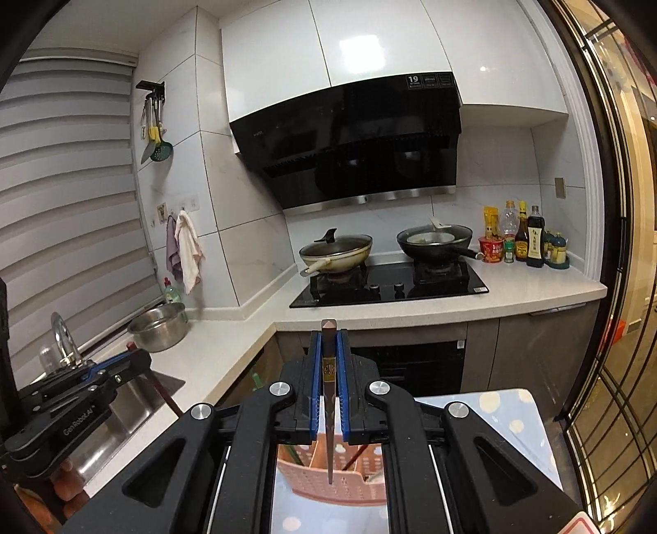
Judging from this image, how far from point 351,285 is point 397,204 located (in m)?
0.492

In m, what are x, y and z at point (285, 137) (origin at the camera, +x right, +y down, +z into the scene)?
(-0.177, -0.547, 0.892)

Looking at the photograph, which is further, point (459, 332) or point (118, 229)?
point (118, 229)

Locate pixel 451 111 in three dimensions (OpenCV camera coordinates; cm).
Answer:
(43.4, -58.7, 69.3)

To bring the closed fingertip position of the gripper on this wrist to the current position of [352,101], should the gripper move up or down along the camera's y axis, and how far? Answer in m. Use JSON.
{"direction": "up", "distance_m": 0.661}

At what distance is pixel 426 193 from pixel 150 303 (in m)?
1.401

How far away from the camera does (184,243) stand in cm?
85.1

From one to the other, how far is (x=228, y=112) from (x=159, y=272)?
787 mm

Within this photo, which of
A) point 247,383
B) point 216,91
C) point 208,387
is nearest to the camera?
point 208,387

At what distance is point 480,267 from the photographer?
0.989m

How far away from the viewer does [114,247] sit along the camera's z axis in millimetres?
792

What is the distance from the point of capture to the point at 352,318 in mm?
817

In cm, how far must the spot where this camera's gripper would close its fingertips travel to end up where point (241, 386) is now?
67.5

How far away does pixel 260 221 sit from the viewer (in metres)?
1.131

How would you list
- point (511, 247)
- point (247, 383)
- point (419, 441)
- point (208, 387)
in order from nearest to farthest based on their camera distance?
1. point (419, 441)
2. point (208, 387)
3. point (247, 383)
4. point (511, 247)

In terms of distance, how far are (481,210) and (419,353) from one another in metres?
0.809

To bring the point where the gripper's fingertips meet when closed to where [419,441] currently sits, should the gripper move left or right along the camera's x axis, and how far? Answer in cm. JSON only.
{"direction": "right", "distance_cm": 2.2}

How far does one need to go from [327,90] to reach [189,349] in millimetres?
1049

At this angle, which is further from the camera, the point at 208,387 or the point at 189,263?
the point at 189,263

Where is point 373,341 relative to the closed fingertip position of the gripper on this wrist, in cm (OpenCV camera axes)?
(14.4, 18.6, 70.7)

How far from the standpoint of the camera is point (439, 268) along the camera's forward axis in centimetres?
97.3

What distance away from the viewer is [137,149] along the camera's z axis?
83.0cm

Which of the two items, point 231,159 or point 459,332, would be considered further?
point 231,159

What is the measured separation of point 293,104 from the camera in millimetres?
788

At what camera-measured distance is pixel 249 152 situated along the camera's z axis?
0.945 metres

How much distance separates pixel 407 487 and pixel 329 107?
99.7 cm

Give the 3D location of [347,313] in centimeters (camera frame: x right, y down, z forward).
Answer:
(5.9, 12.7, 85.8)
